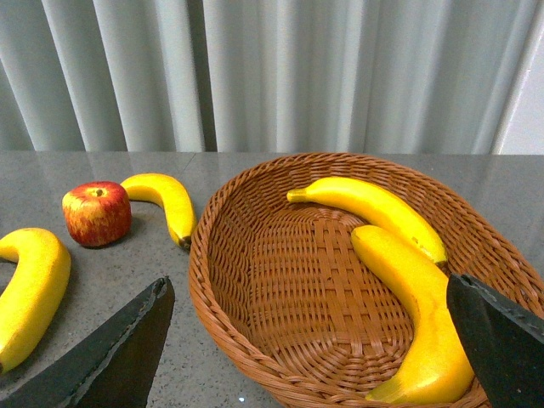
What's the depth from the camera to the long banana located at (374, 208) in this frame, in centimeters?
37.1 cm
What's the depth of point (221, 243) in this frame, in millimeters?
311 mm
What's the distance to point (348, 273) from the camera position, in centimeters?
32.4 cm
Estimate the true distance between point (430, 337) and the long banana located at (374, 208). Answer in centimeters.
17.8 cm
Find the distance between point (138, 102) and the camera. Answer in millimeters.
619 mm
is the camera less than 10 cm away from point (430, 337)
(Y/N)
N
